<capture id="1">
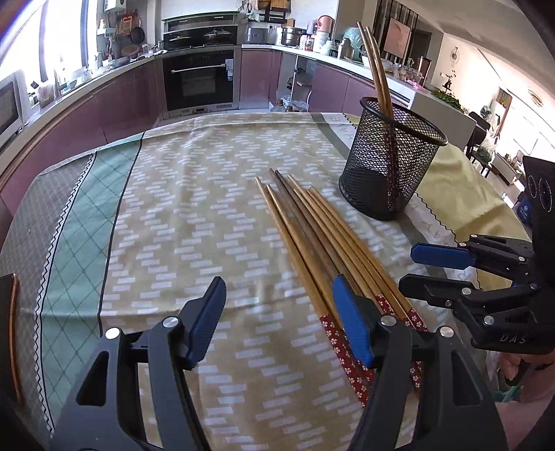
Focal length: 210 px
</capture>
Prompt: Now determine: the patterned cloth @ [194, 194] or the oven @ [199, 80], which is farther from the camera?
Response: The oven.

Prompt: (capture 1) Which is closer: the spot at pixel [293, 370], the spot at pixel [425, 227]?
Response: The spot at pixel [293, 370].

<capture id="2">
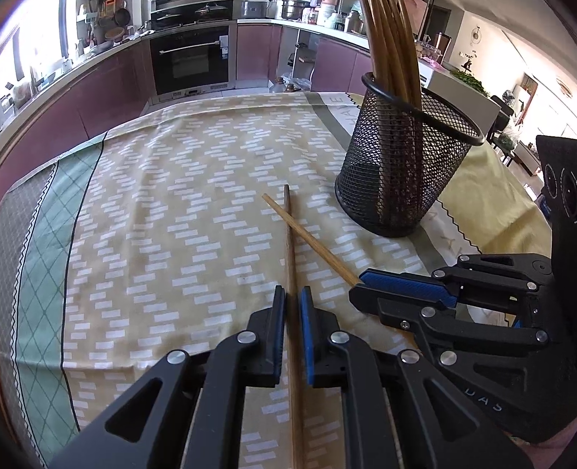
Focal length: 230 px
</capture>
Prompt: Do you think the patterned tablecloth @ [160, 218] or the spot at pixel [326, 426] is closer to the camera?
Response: The spot at pixel [326, 426].

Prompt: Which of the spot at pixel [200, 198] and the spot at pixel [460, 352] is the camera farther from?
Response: The spot at pixel [200, 198].

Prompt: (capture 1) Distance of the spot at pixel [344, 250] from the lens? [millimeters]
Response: 164 mm.

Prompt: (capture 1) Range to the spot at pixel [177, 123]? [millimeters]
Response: 274 mm.

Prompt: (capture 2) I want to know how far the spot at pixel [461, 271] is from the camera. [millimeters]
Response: 102 mm.

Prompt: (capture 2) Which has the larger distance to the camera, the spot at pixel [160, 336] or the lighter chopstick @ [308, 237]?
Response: The lighter chopstick @ [308, 237].

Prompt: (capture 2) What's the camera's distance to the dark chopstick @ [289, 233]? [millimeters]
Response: 152 mm.

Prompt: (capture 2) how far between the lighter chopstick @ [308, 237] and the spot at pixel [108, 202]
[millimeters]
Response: 173 mm.

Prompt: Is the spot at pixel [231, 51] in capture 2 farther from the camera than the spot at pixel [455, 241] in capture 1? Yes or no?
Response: Yes.

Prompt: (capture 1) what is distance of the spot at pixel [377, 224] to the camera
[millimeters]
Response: 191 mm.

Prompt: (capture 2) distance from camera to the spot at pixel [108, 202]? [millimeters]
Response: 151 mm.

